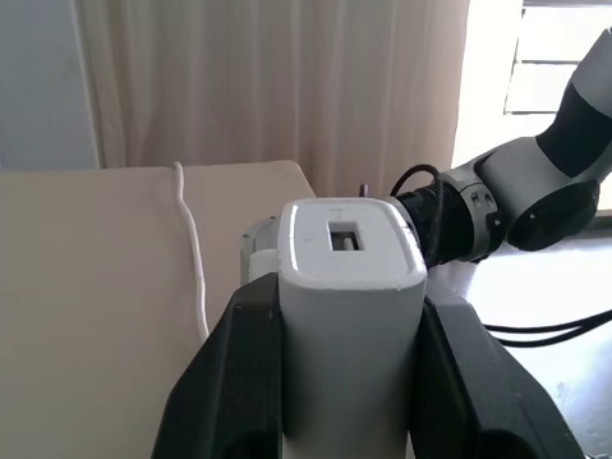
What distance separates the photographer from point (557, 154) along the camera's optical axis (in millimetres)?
329

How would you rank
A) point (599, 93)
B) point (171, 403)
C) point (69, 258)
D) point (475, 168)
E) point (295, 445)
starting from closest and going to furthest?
1. point (171, 403)
2. point (295, 445)
3. point (599, 93)
4. point (475, 168)
5. point (69, 258)

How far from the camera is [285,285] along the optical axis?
2.98 inches

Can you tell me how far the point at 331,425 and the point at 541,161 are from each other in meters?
0.308

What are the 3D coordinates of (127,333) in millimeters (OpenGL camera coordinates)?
(-132, -77, -364)

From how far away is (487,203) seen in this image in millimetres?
339

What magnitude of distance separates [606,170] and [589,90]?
0.183ft

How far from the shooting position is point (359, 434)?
3.19 inches

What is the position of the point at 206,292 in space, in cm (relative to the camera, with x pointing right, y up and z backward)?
(-8.2, -5.2, -41.4)

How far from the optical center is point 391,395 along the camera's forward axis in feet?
0.258

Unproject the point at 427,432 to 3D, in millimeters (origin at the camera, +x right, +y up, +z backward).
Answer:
(18, -30, -73)

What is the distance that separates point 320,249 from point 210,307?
0.327m

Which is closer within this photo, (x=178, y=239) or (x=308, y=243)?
(x=308, y=243)

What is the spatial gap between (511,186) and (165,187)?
0.418m

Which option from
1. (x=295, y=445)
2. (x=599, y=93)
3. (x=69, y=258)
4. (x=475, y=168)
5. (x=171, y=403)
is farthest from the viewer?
(x=69, y=258)

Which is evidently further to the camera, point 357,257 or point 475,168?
point 475,168

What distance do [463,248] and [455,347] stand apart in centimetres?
28.9

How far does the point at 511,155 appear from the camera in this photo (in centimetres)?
35.2

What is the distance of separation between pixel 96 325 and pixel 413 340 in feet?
1.138

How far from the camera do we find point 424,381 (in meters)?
0.076

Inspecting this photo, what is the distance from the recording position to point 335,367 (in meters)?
0.076

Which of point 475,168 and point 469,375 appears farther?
point 475,168

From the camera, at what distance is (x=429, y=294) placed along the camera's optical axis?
0.276 feet
